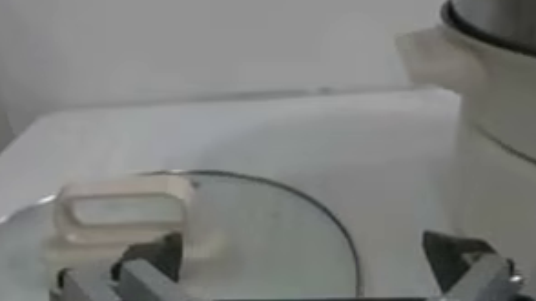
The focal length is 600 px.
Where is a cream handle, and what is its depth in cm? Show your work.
Location: (82, 232)
Edges: (53, 213), (188, 207)
Apparent span = sqrt((188 - 53)^2 + (213 - 207)^2) = 135 px
Physical span ≈ 8.1 cm
Depth = focal length * physical span / apparent span = 600 * 8.1 / 135 = 36.0 cm
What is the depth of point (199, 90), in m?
0.690
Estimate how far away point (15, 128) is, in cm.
71.4
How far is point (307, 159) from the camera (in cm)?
53.3
